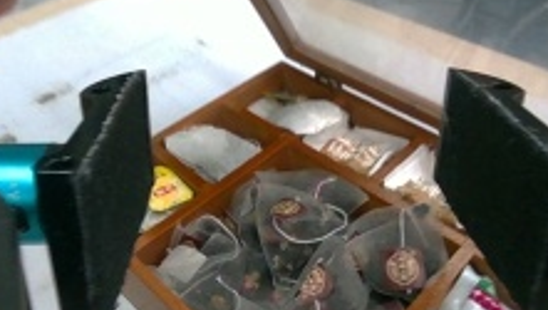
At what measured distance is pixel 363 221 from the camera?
0.29 m

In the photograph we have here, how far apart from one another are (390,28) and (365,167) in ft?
0.30

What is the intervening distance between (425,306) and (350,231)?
0.05 metres

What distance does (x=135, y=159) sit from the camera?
95mm

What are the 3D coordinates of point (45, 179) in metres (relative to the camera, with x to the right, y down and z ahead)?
(-0.032, 0.003, 0.074)

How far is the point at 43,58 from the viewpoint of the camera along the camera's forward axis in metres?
0.51

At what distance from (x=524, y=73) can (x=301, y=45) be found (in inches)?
6.79

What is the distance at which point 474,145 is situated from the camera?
9.8cm

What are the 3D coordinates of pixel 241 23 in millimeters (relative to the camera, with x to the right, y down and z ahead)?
(-34, -137, 557)

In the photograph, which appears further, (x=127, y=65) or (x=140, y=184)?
(x=127, y=65)

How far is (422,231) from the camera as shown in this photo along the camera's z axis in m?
0.28

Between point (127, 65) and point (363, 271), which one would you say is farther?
point (127, 65)

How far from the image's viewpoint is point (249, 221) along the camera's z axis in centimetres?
29.6

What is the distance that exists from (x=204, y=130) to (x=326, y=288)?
13.9cm

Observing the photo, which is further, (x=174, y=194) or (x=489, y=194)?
(x=174, y=194)

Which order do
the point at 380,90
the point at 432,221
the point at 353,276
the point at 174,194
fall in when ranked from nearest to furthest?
the point at 353,276, the point at 432,221, the point at 174,194, the point at 380,90

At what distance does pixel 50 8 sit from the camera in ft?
1.99

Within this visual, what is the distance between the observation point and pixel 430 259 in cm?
26.9

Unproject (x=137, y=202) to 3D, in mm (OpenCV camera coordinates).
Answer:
(-25, 8, 96)

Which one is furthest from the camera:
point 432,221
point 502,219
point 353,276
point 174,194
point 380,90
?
point 380,90

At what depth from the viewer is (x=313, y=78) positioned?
1.276 ft

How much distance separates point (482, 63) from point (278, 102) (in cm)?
16.7

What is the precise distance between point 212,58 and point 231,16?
8.5 centimetres
